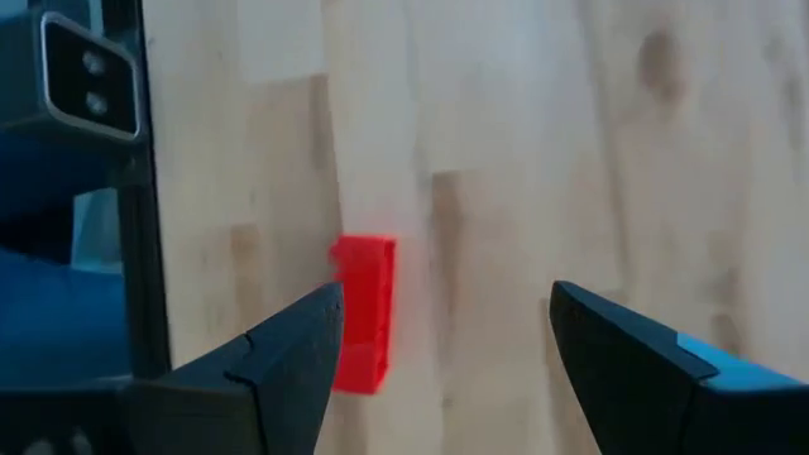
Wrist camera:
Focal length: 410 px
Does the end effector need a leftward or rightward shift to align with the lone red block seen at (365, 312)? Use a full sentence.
For alignment with the lone red block seen at (365, 312), the direction of travel is left.

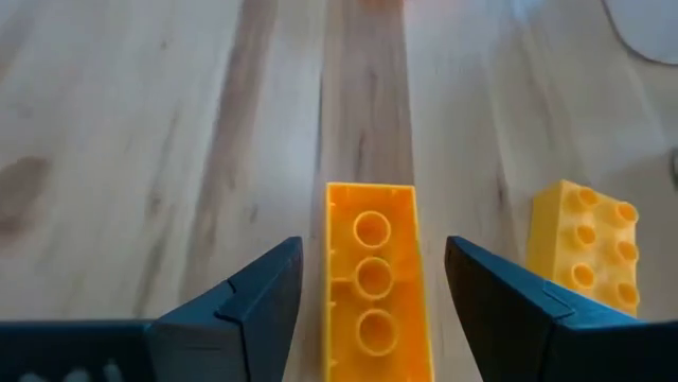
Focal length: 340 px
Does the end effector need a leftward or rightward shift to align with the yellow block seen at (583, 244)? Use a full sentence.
For alignment with the yellow block seen at (583, 244), the direction of travel is right.

